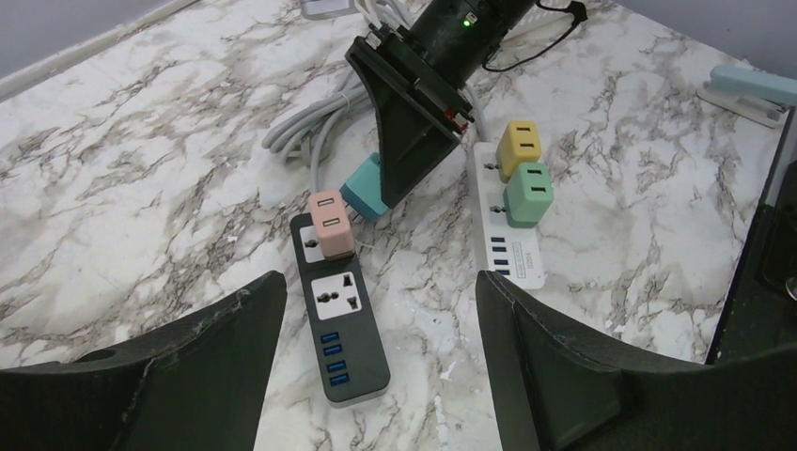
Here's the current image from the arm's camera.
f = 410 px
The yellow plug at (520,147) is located 24.9 cm from the end effector's fingertips.
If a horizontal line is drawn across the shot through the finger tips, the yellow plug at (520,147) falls above it.
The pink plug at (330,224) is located 15.9 cm from the end effector's fingertips.
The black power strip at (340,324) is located 17.3 cm from the end effector's fingertips.
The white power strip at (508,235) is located 23.6 cm from the end effector's fingertips.
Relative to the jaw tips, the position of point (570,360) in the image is lower.
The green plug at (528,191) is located 21.8 cm from the end effector's fingertips.
